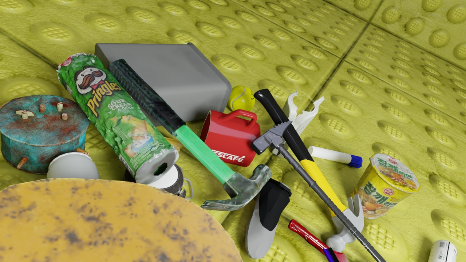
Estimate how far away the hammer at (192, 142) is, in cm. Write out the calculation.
Edge pixels: (107, 66), (265, 183)
Actual span parallel to the image plane ≈ 31.8 cm
Span in pixels = sqrt((265 - 107)^2 + (183 - 66)^2) = 197 px
Focal length ≈ 330 px
Distance = focal length * actual span / span in pixels = 330 * 31.8 / 197 = 53.3 cm
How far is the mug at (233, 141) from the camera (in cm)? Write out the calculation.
Edge pixels: (200, 135), (260, 135)
Actual span parallel to the image plane ≈ 11.2 cm
Span in pixels = 260 - 200 = 60 px
Distance = focal length * actual span / span in pixels = 330 * 11.2 / 60 = 61.6 cm
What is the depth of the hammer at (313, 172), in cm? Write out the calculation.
Edge pixels: (264, 89), (343, 250)
Actual span parallel to the image plane ≈ 33.7 cm
Span in pixels = sqrt((343 - 264)^2 + (250 - 89)^2) = 179 px
Distance = focal length * actual span / span in pixels = 330 * 33.7 / 179 = 62.1 cm
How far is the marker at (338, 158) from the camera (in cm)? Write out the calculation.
Edge pixels: (308, 150), (362, 163)
Actual span parallel to the image plane ≈ 12.8 cm
Span in pixels = sqrt((362 - 308)^2 + (163 - 150)^2) = 56 px
Distance = focal length * actual span / span in pixels = 330 * 12.8 / 56 = 75.4 cm
